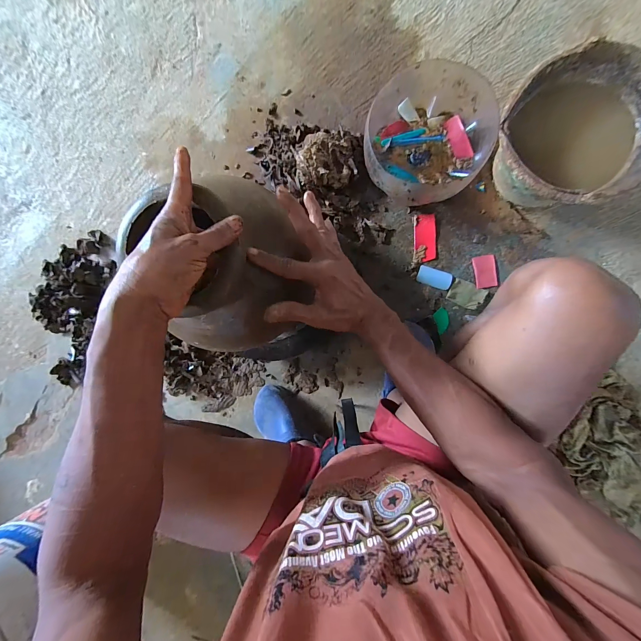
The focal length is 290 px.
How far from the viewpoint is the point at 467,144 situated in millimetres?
621

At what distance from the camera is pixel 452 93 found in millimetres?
606

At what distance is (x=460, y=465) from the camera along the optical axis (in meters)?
0.31

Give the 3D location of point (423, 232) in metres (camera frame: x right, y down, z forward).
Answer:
(0.238, -0.203, 0.666)

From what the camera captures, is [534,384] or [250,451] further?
[250,451]

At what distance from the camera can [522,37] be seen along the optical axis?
639mm

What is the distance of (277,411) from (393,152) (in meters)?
0.65

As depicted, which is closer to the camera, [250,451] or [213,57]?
[250,451]

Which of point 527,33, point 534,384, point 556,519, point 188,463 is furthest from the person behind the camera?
point 527,33

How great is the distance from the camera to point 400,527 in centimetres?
24.5

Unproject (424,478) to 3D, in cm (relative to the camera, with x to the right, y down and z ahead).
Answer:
(10.1, 15.4, 28.1)

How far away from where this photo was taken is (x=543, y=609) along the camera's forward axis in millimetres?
145

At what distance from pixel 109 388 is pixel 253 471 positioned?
0.28 m

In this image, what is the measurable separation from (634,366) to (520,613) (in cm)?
75.9

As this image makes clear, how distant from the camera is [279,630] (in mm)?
177

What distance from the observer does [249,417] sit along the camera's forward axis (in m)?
0.74

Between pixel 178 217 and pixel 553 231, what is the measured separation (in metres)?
0.76

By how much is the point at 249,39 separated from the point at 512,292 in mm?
851

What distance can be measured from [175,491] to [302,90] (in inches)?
33.79

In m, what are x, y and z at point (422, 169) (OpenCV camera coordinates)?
(0.229, -0.341, 0.649)

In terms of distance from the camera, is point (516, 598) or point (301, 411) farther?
point (301, 411)

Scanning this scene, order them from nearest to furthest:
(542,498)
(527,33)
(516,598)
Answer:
(516,598) → (542,498) → (527,33)

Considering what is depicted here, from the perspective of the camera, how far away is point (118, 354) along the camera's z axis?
0.24 metres
